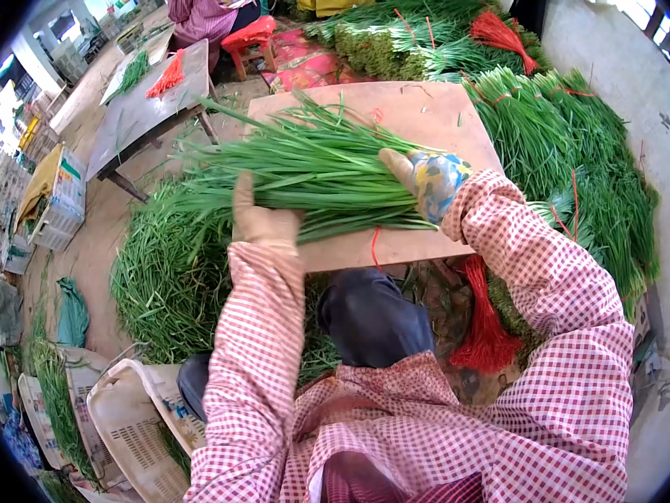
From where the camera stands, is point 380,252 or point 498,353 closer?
point 380,252

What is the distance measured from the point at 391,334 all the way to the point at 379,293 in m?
0.066

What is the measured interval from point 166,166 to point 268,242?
118.4 cm

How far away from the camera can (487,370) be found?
0.663 meters

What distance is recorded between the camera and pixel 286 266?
315 millimetres

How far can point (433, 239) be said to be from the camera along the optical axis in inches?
17.49

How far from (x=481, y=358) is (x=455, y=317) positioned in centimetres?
16.7

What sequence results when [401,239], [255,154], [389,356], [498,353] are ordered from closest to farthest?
[255,154] → [389,356] → [401,239] → [498,353]

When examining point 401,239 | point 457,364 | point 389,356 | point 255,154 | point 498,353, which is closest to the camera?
point 255,154

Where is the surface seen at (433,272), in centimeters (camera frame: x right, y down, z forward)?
(33.4, 7.2, 82.5)

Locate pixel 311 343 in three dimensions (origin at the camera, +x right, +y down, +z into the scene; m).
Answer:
(-0.073, 0.281, 0.756)

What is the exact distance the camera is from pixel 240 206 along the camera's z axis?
0.324m

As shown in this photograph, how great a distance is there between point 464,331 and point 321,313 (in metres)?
0.557

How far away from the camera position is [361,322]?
38.2cm

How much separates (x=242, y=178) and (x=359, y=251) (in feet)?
0.780

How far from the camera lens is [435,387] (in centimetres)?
34.3

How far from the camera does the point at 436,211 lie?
27.8 cm

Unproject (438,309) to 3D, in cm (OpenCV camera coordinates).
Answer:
(34.0, 19.4, 78.7)

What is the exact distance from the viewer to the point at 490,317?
2.280 ft

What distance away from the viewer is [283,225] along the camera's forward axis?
1.124ft

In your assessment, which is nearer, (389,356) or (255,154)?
(255,154)

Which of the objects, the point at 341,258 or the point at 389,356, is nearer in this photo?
the point at 389,356

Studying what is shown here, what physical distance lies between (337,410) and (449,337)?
574 millimetres
